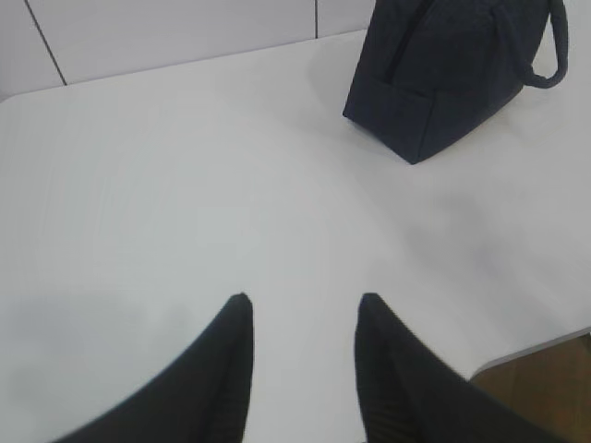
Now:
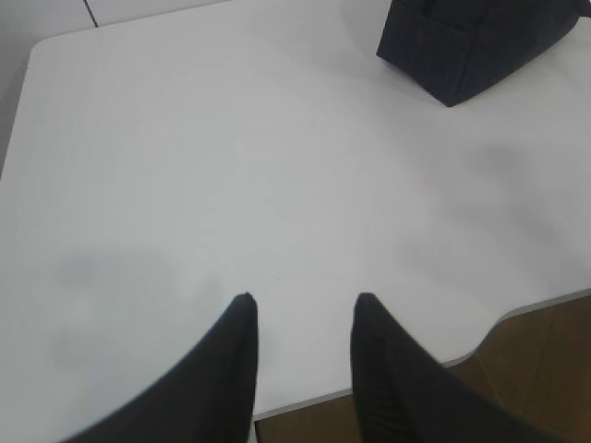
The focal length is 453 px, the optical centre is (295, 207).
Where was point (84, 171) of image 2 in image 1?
[52, 232]
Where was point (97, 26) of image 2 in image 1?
[65, 84]
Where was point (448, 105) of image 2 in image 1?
[411, 163]
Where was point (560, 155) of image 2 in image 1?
[517, 209]
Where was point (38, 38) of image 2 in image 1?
[4, 96]
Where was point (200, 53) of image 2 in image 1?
[171, 111]
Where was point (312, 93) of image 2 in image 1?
[283, 151]
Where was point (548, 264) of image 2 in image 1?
[516, 316]
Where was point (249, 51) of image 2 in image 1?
[220, 110]
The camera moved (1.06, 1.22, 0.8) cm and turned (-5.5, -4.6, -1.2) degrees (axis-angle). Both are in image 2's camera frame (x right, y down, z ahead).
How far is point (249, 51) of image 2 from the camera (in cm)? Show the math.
In image 1: (220, 110)
Lens distortion: small
With the camera's turn undone = (220, 110) rotated by (5.5, 4.6, 1.2) degrees = (258, 63)
Parallax in y = 63 - 51 = 12 px
Pixels from centre = 63 - 207 = -144 px
Depth = (focal length × move down - pixels from centre × move ahead) / parallax = (453 × 1.22 - (-144) × 0.8) / 12 = (552.66 - (-115.2)) / 12 = 667.86 / 12 = 55.7 cm
